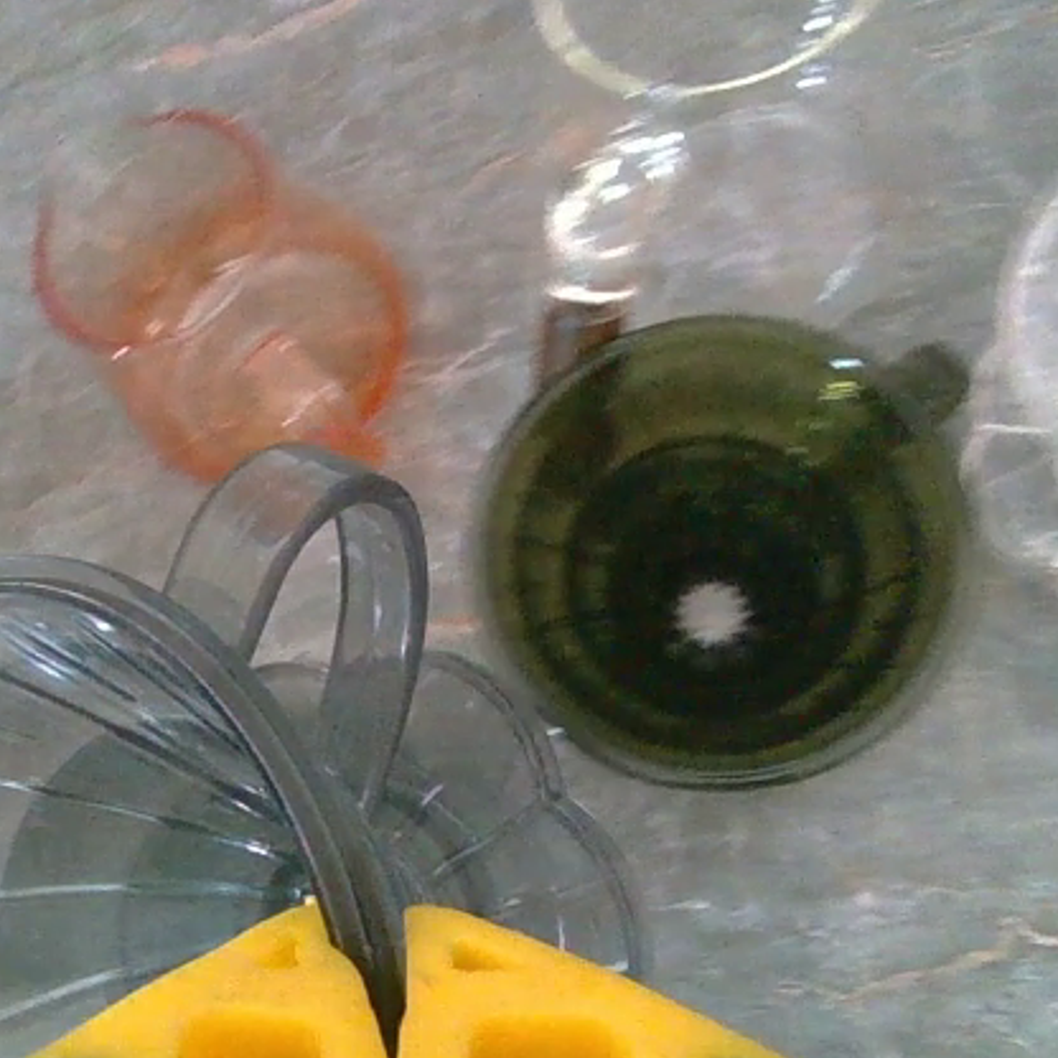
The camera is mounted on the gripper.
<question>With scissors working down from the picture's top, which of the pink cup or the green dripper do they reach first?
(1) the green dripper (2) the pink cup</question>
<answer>(2)</answer>
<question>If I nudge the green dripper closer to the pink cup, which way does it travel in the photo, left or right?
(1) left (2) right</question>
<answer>(1)</answer>
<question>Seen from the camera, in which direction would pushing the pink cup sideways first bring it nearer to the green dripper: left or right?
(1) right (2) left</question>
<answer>(1)</answer>
